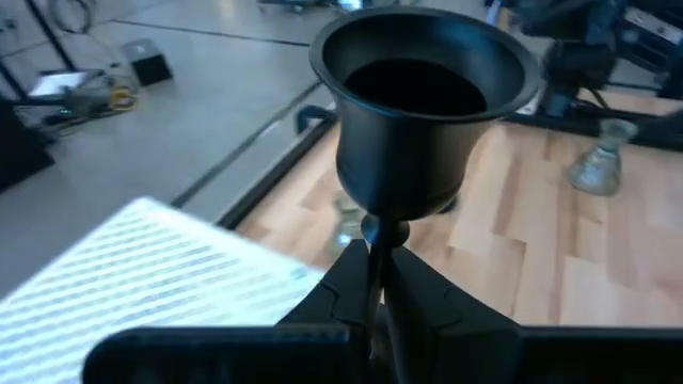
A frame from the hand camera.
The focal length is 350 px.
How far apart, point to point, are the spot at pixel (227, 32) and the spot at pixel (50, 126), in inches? 77.2 in
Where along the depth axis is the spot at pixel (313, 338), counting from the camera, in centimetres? 3.5 cm
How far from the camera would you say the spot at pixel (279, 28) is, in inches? 144.0 in
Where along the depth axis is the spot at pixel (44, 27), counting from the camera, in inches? 102.0 in
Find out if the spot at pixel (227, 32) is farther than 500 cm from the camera no
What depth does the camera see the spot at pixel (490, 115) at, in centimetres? 6.6 cm
